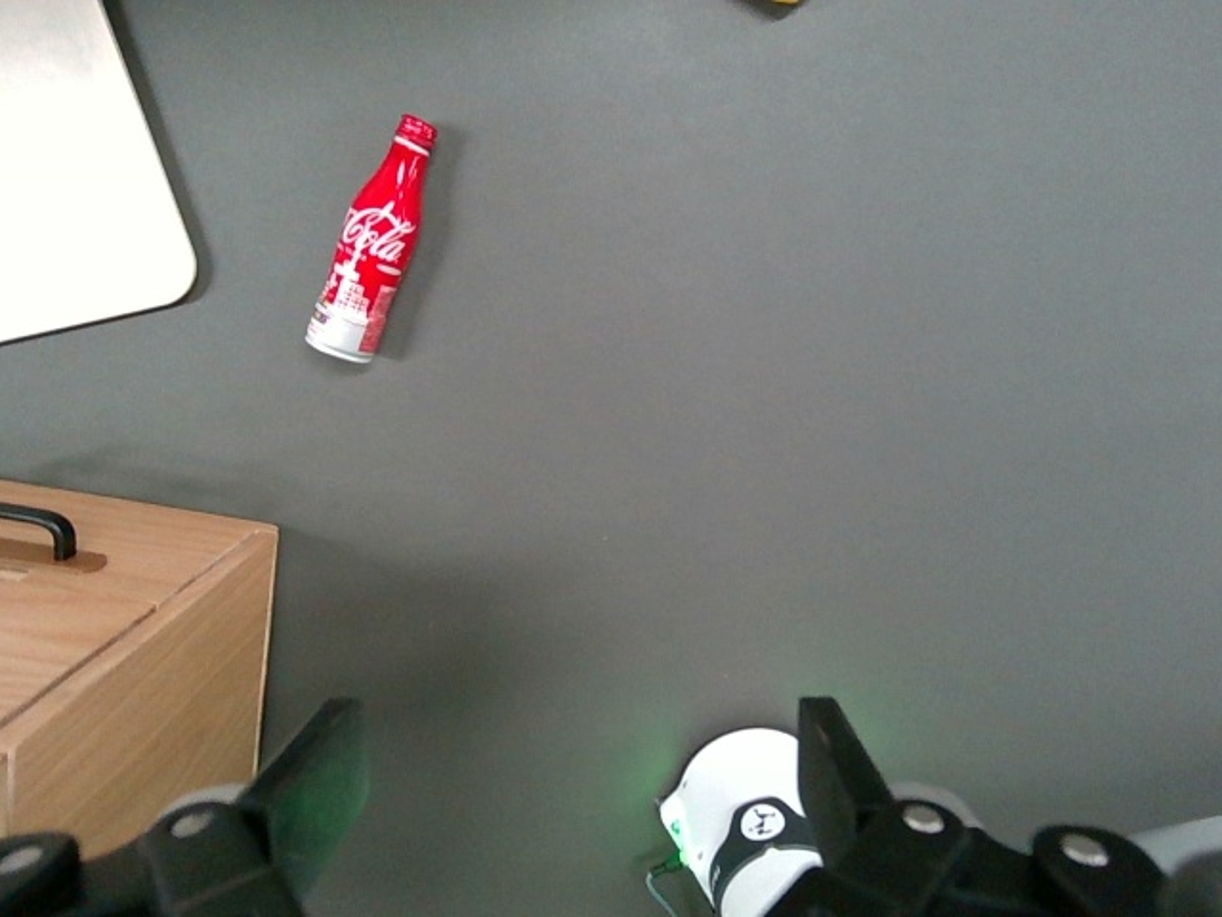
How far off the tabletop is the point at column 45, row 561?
12.7 cm
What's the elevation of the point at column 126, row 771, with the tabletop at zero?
20.8 cm
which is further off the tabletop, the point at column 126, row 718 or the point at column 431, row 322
the point at column 126, row 718
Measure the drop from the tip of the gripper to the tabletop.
49.0 cm
